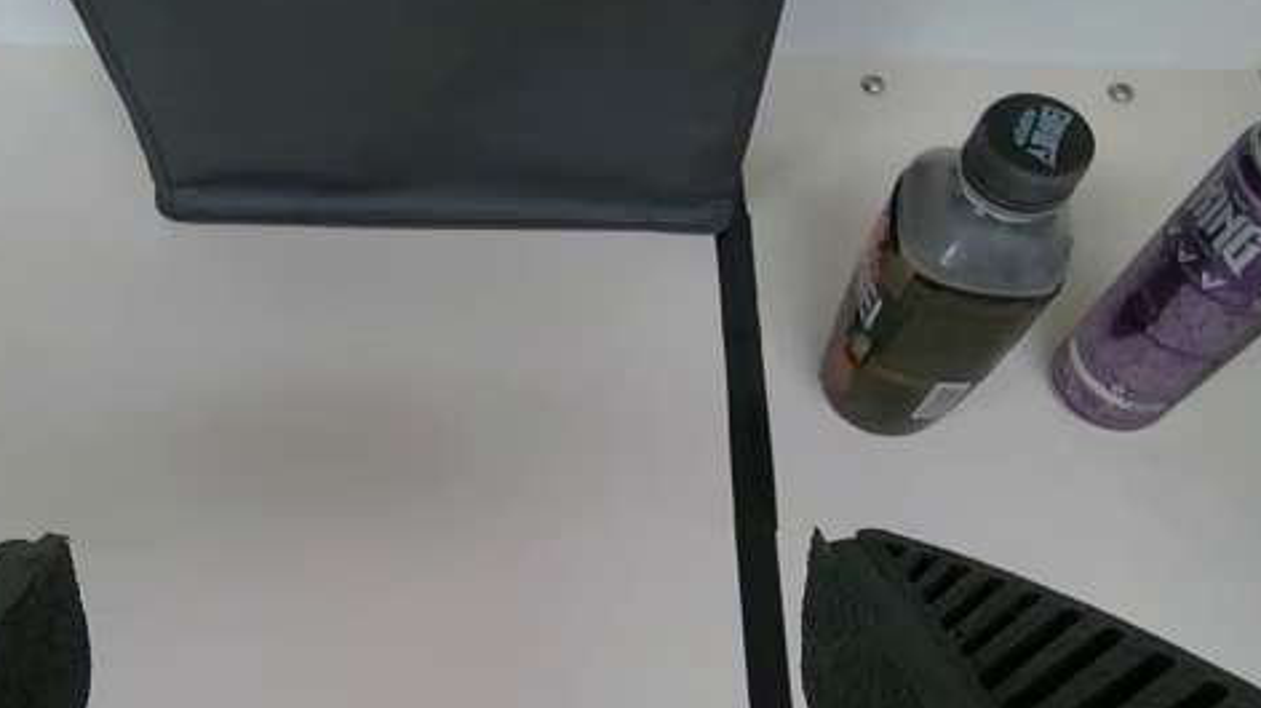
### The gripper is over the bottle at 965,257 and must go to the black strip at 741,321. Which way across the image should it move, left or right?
Left

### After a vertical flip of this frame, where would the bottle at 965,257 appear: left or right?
Right

